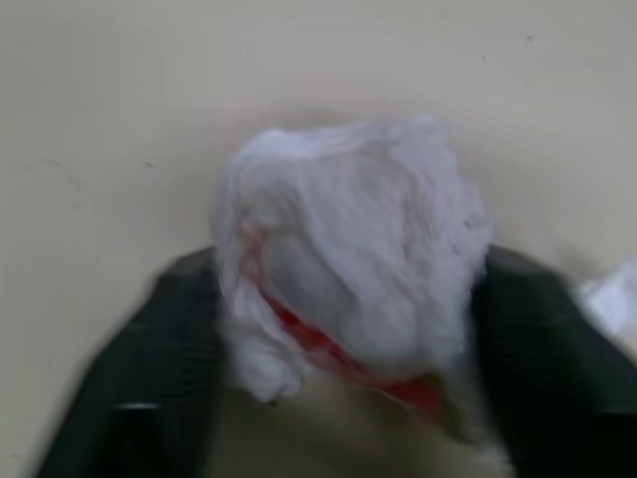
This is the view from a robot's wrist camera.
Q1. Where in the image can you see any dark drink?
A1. can't see any dark drink

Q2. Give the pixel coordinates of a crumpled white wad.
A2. (x=348, y=222)

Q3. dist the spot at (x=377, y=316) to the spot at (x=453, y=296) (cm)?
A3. 1.2 cm

